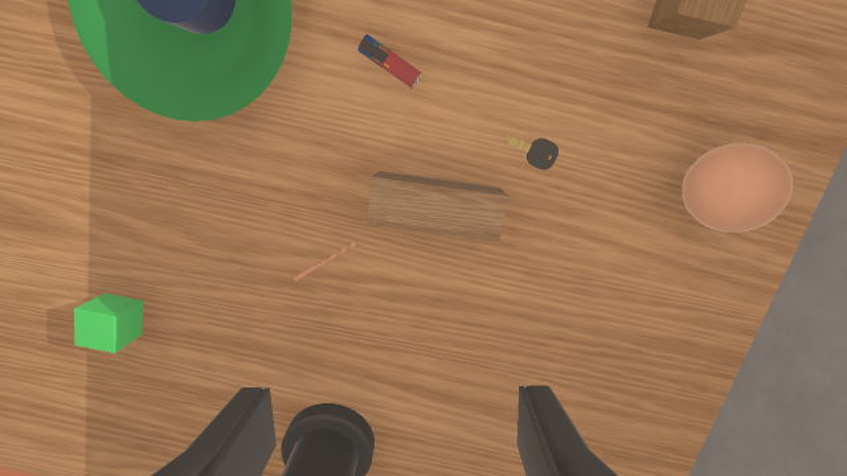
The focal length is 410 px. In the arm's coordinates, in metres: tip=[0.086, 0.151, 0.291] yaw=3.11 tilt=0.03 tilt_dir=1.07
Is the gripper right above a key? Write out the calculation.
Key: at (536, 151)
Where the gripper would land: (421, 229)
Offset right in the image ≈ 0.094 m
Offset up in the image ≈ 0.055 m
Image right, in the arm's axes = (cos(yaw), sin(yaw)) = (cos(3.11), sin(3.11)) = (-1.000, 0.032)
Image up, in the arm's axes = (-sin(yaw), cos(yaw)) = (-0.032, -1.000)
Move = offset right × image right + offset up × image up = 0.094 × (-1.000, 0.032) + 0.055 × (-0.032, -1.000) = (-0.096, -0.052) m
Target = tip + move = (0.086, 0.151) + (-0.096, -0.052) = (-0.010, 0.099) m
Length of the move = √((-0.096)² + (-0.052)²) = 0.109 m
Lined up (within 0.02 m)? 0.109 ≥ 0.02, so no
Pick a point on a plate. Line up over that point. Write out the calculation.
Plate: at (185, 57)
Where the gripper would land: (421, 229)
Offset right in the image ≈ -0.186 m
Offset up in the image ≈ 0.131 m
Image right, in the arm's axes = (cos(yaw), sin(yaw)) = (cos(3.11), sin(3.11)) = (-1.000, 0.032)
Image up, in the arm's axes = (-sin(yaw), cos(yaw)) = (-0.032, -1.000)
Move = offset right × image right + offset up × image up = -0.186 × (-1.000, 0.032) + 0.131 × (-0.032, -1.000) = (0.182, -0.137) m
Target = tip + move = (0.086, 0.151) + (0.182, -0.137) = (0.268, 0.014) m
Length of the move = √(0.182² + (-0.137)²) = 0.228 m
Lined up before moving (within 0.02 m)? 0.228 ≥ 0.02, so no
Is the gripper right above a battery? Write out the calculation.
Battery: at (389, 61)
Where the gripper would land: (421, 229)
Offset right in the image ≈ -0.023 m
Offset up in the image ≈ 0.124 m
Image right, in the arm's axes = (cos(yaw), sin(yaw)) = (cos(3.11), sin(3.11)) = (-1.000, 0.032)
Image up, in the arm's axes = (-sin(yaw), cos(yaw)) = (-0.032, -1.000)
Move = offset right × image right + offset up × image up = -0.023 × (-1.000, 0.032) + 0.124 × (-0.032, -1.000) = (0.019, -0.125) m
Target = tip + move = (0.086, 0.151) + (0.019, -0.125) = (0.105, 0.026) m
Length of the move = √(0.019² + (-0.125)²) = 0.126 m
Lined up (within 0.02 m)? 0.126 ≥ 0.02, so no
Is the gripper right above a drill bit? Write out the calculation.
Drill bit: at (323, 262)
Where the gripper would land: (421, 229)
Offset right in the image ≈ -0.089 m
Offset up in the image ≈ -0.040 m
Image right, in the arm's axes = (cos(yaw), sin(yaw)) = (cos(3.11), sin(3.11)) = (-1.000, 0.032)
Image up, in the arm's axes = (-sin(yaw), cos(yaw)) = (-0.032, -1.000)
Move = offset right × image right + offset up × image up = -0.089 × (-1.000, 0.032) + (-0.040) × (-0.032, -1.000) = (0.090, 0.037) m
Target = tip + move = (0.086, 0.151) + (0.090, 0.037) = (0.176, 0.188) m
Length of the move = √(0.090² + 0.037²) = 0.097 m
Lined up (within 0.02 m)? 0.097 ≥ 0.02, so no
